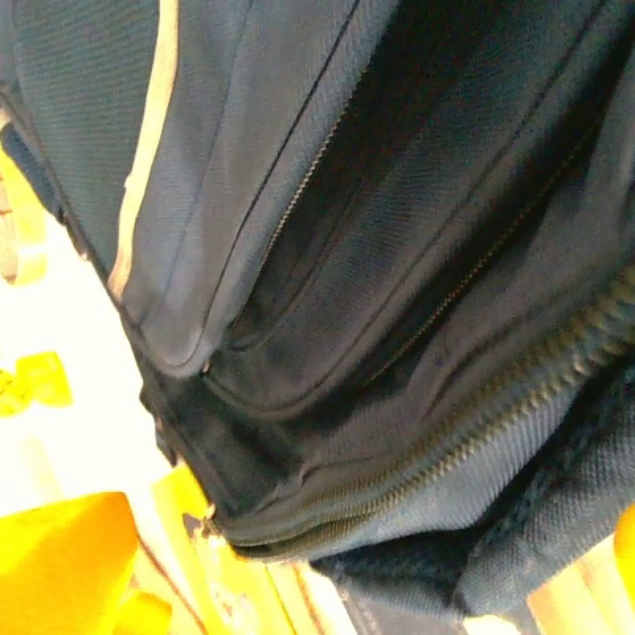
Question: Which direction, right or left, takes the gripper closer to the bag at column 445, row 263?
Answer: Right

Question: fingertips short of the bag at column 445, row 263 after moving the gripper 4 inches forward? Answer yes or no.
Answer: No

